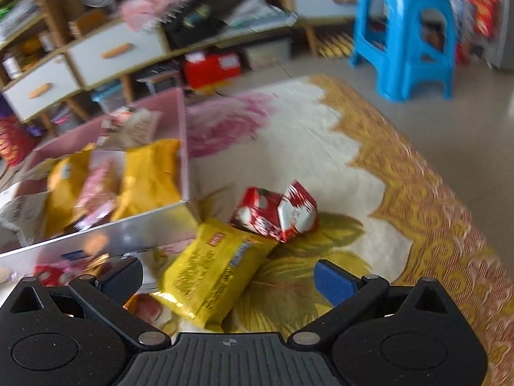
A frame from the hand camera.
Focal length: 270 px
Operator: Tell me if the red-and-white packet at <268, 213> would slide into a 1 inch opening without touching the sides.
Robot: No.
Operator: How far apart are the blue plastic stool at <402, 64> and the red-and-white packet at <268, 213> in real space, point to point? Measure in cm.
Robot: Around 87.7 centimeters.
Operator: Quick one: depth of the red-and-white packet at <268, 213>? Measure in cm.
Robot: Around 18.8 centimeters.
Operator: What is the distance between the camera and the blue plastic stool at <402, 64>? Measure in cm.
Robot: Around 67.7 centimeters.
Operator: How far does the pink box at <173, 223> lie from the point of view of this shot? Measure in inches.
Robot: Around 7.9 inches.
